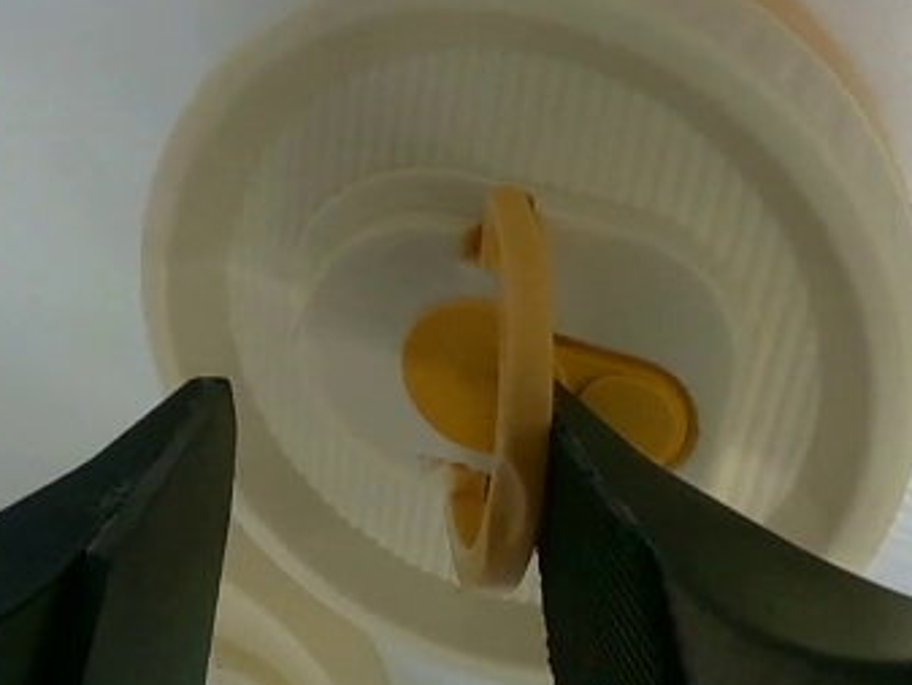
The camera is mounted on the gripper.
How far into the scene is the lid at (612, 71), counting from the camera? Round it. Use a full sentence.
The picture puts the lid at (612, 71) at a depth of 0.13 m.
How far into the scene is the orange handle at (493, 510), counting from the camera? Round it. Use a full sentence.
The picture puts the orange handle at (493, 510) at a depth of 0.14 m.
To get my fingers lined up with the lid at (612, 71), which way and how far do I move sideways? Round it. Use a full sentence.
Taken left-right from the claw, the lid at (612, 71) is located 0.03 m to the right.
Is the orange handle at (493, 510) further left than the gripper is?
No
